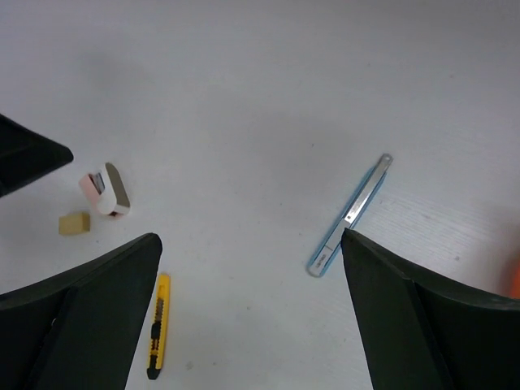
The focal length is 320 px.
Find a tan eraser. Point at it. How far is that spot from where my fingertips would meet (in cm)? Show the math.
Where the fingertips would meet: pixel (250, 239), depth ≈ 14.9 cm
Tan eraser: pixel (73, 223), depth ≈ 37.1 cm
Forward = object depth − fingertip depth = 37.1 − 14.9 = 22.2 cm
Right of the fingertips ≈ -21.4 cm
Down from the fingertips ≈ 1.2 cm
Straight-line distance = √(forward² + right² + down²) = √(22.2² + (-21.4)² + 1.2²) = 30.9 cm
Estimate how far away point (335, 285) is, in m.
0.310
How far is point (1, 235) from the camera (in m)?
0.404
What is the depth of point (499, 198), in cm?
29.8
